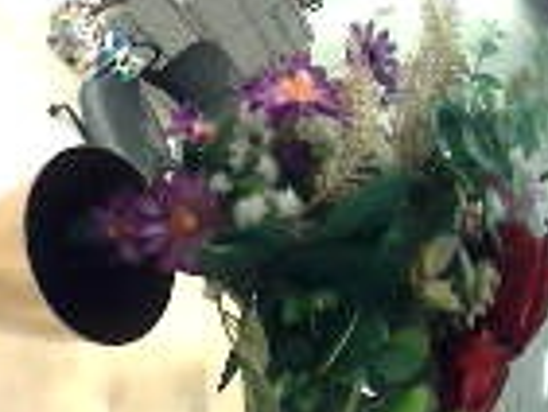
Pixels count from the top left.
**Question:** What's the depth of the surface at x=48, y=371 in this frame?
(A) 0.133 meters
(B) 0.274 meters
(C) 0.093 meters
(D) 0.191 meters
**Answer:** B

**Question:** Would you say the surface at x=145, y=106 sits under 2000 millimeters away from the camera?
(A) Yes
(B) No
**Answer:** A

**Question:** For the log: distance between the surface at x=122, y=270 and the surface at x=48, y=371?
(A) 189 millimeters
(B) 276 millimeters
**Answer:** B

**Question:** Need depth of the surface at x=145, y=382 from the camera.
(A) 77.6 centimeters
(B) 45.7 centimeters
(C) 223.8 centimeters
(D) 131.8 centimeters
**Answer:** B

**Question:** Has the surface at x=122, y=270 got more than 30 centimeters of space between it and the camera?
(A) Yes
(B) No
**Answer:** B

